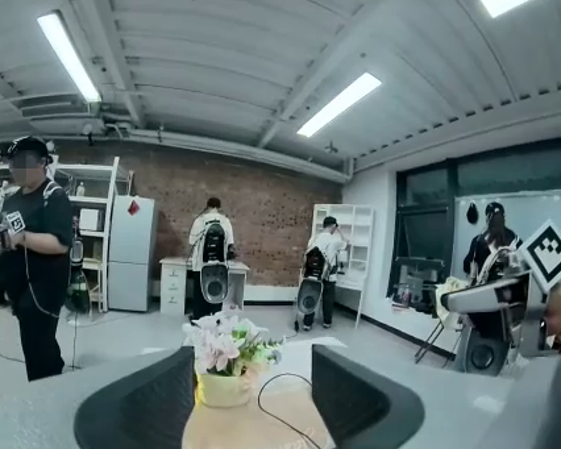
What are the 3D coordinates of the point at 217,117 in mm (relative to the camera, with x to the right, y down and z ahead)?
(-896, -1614, 2734)

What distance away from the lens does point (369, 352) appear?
1939 mm

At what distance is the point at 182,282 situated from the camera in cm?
235.6

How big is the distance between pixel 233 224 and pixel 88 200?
7.016ft

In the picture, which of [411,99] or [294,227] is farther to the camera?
[294,227]

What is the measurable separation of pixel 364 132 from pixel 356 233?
1.591m

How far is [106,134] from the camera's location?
2.321 meters

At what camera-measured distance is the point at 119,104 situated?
6.939ft

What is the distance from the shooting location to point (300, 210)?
3.777 m

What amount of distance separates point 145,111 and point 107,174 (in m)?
1.094

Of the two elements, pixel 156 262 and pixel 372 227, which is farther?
pixel 372 227

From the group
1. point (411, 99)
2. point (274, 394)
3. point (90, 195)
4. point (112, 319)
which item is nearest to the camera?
point (274, 394)

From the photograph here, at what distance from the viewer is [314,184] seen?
3.933 meters

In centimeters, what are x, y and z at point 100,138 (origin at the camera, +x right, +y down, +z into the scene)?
(-272.1, -143.1, 228.9)

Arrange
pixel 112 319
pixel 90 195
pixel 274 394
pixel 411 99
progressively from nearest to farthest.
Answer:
1. pixel 274 394
2. pixel 112 319
3. pixel 411 99
4. pixel 90 195

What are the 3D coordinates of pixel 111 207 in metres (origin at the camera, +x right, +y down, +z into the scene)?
(-2.069, -0.268, 1.966)

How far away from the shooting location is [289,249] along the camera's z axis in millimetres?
3638

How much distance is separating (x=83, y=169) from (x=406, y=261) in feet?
15.788

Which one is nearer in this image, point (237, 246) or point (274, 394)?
point (274, 394)

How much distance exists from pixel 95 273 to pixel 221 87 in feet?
9.615

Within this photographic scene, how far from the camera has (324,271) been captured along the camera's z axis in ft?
7.763

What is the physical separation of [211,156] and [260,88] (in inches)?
55.99

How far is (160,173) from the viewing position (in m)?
2.786
